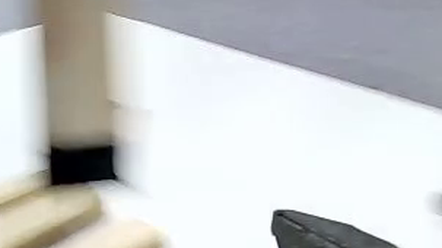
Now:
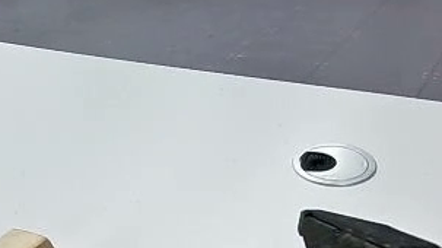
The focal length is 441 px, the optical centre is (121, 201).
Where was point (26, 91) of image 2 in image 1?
[138, 74]
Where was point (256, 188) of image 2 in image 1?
[375, 222]
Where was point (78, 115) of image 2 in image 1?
[188, 109]
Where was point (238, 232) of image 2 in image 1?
out of view
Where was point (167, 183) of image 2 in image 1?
[278, 197]
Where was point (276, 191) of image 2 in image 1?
[398, 230]
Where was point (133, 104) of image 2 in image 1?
[247, 106]
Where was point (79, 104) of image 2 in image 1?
[190, 97]
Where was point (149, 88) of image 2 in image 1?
[266, 91]
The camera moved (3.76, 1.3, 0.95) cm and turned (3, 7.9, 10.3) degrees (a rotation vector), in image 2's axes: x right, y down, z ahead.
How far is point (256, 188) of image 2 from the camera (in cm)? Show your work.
Match in image 1: (375, 222)
Lens distortion: small
With the camera's turn undone = (375, 222) rotated by (-3, -7.9, -10.3) degrees = (302, 205)
Parallax in x = 302 - 256 = 46 px
Pixels from centre = 302 - 121 = 181 px
Depth = (focal length * move right - pixels from centre * move ahead) / parallax = (441 * 3.76 - 181 * 0.95) / 46 = (1658.16 - 171.95) / 46 = 1486.21 / 46 = 32.3 cm
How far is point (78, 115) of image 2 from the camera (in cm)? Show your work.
Match in image 1: (188, 109)
Lens distortion: small
With the camera's turn undone = (188, 109) rotated by (-3, -7.9, -10.3) degrees = (112, 129)
Parallax in x = 112 - 78 = 34 px
Pixels from centre = 112 - 121 = -9 px
Depth = (focal length * move right - pixels from centre * move ahead) / parallax = (441 * 3.76 - (-9) * 0.95) / 34 = (1658.16 - (-8.55)) / 34 = 1666.71 / 34 = 49.0 cm
